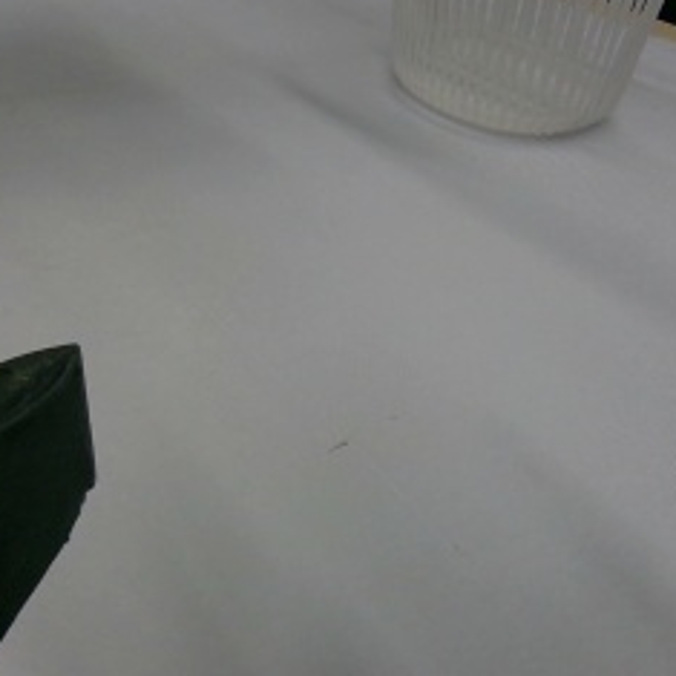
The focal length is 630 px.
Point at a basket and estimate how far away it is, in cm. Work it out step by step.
Location: (516, 50)
Endpoints: (392, 61), (637, 61)
Size in pixels = 637 − 392 = 245 px
True size ≈ 12.0 cm
Depth = focal length × true size / size in pixels = 630 × 12.0 / 245 = 30.9 cm
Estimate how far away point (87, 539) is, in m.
0.154
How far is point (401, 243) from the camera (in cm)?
24.6
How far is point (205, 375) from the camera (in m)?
0.194
